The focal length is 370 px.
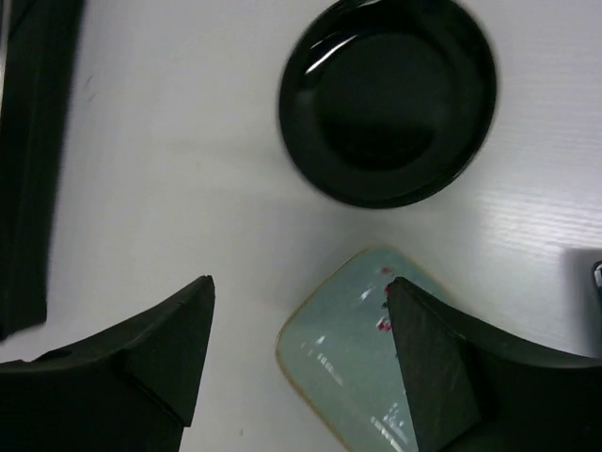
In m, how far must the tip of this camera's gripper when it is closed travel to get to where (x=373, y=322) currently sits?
0.144

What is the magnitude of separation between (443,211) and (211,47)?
0.771 ft

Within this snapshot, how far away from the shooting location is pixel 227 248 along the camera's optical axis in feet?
1.054

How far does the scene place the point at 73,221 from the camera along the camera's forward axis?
0.387 metres

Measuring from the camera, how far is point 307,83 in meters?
0.275

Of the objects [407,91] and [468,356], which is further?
[407,91]

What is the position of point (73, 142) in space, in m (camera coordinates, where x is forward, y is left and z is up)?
(0.379, 0.242, 0.091)

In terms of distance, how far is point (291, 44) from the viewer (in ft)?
0.948

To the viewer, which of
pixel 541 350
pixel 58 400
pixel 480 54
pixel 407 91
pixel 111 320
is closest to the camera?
pixel 58 400

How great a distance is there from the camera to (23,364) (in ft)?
0.209

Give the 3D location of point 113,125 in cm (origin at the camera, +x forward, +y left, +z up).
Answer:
(35.9, 19.0, 10.2)

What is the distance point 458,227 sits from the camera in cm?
25.3

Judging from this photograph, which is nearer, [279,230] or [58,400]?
[58,400]

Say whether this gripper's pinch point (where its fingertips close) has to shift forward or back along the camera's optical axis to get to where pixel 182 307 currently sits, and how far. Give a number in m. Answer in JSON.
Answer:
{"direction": "back", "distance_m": 0.041}

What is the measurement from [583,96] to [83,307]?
470mm

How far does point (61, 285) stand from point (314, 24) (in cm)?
37.0

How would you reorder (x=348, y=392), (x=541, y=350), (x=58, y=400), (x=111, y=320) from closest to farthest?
(x=58, y=400), (x=541, y=350), (x=348, y=392), (x=111, y=320)

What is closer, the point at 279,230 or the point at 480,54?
the point at 480,54

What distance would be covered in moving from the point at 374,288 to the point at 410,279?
0.027 meters

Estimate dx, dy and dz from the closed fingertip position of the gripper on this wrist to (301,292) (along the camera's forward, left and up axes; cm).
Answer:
(15.0, 0.2, -2.8)

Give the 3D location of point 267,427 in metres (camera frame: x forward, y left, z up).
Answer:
(0.319, 0.035, -0.171)

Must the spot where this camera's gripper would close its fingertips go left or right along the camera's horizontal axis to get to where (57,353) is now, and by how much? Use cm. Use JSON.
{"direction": "left", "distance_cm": 4.9}

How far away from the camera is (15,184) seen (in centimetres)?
34.7

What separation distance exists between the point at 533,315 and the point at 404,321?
0.165m

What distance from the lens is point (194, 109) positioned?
32.4cm

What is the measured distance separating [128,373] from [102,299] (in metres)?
0.354

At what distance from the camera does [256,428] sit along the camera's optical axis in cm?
32.3
